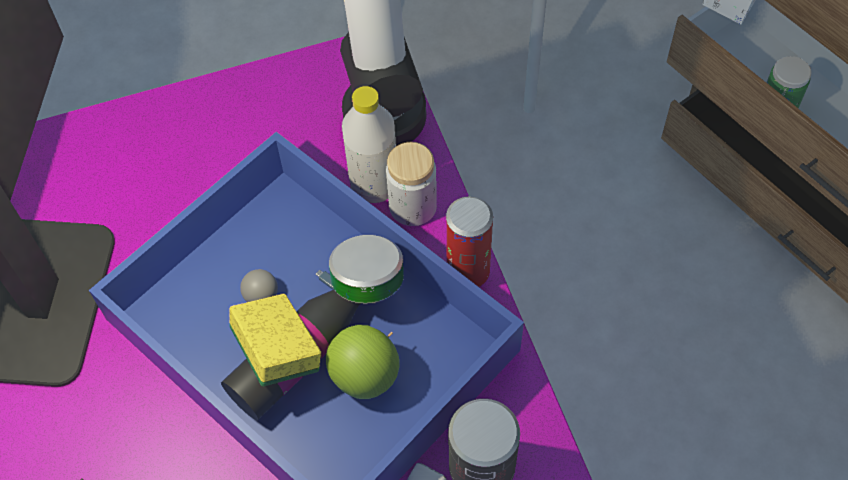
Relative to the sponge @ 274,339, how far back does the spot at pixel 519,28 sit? About 1.54m
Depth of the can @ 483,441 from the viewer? About 1.15m
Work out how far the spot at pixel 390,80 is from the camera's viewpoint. About 1.37m
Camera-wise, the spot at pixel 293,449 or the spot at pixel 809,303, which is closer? The spot at pixel 293,449
